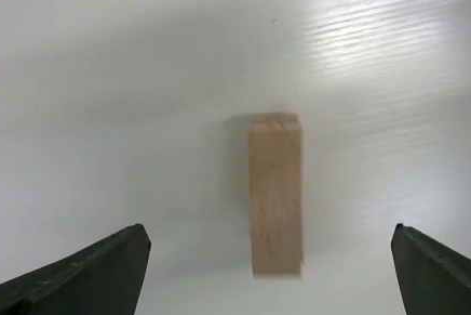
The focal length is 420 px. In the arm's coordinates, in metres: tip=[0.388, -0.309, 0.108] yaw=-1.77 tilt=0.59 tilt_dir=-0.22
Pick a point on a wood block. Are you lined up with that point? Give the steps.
Wood block: at (274, 132)
Going straight down, the gripper lands at: (271, 192)
Error right in the picture: about 0.003 m
Error up in the picture: about 0.027 m
Picture right, in the arm's axes = (cos(yaw), sin(yaw)) = (cos(-1.77), sin(-1.77)) = (-0.198, -0.980)
Picture up, in the arm's axes = (-sin(yaw), cos(yaw)) = (0.980, -0.198)
Move = error right * picture right + error up * picture up = 0.003 * (-0.198, -0.980) + 0.027 * (0.980, -0.198) = (0.026, -0.008) m
New position = tip + move = (0.388, -0.309) + (0.026, -0.008) = (0.414, -0.317) m
Distance to move = sqrt(0.026^2 + (-0.008)^2) = 0.027 m
Lined up (within 0.02 m)? 0.027 >= 0.02, so no
